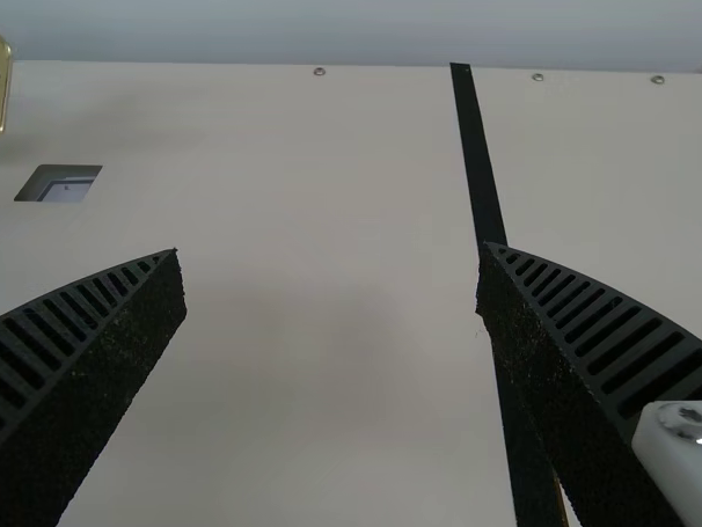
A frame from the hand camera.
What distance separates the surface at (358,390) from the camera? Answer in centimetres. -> 29.5 centimetres
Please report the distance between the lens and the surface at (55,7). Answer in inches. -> 22.0 inches
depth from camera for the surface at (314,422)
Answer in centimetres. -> 28.2 centimetres
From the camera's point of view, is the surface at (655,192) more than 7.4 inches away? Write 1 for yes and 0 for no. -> 1
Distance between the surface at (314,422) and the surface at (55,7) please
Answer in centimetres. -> 60.3 centimetres
